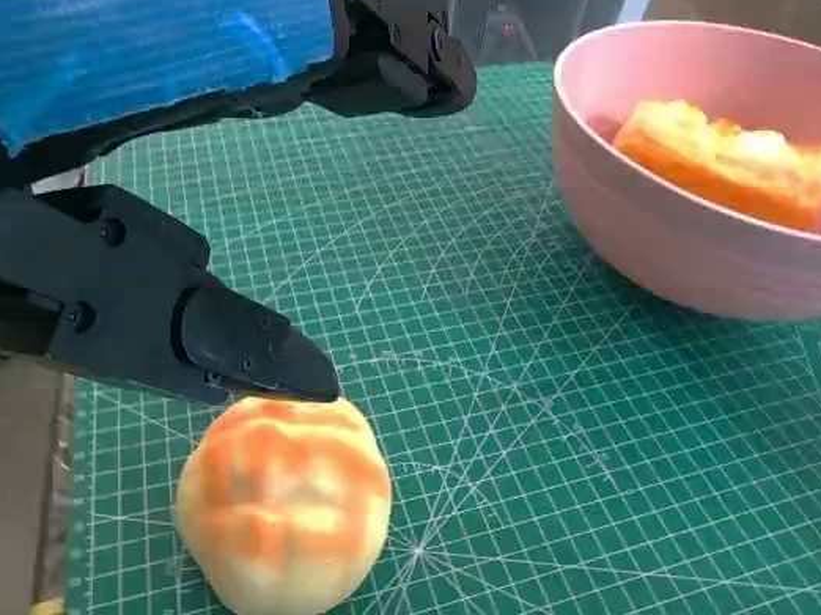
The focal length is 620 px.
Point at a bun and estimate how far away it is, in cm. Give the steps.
Location: (283, 499)
Endpoints: (175, 505), (390, 505)
Apparent size = 390 - 175 = 215 px
Actual size ≈ 6.9 cm
Depth = focal length * actual size / apparent size = 620 * 6.9 / 215 = 19.9 cm
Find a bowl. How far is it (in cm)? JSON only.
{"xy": [697, 254], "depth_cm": 24.8}
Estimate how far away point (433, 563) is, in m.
0.223
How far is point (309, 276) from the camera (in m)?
0.324
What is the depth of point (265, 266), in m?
0.328
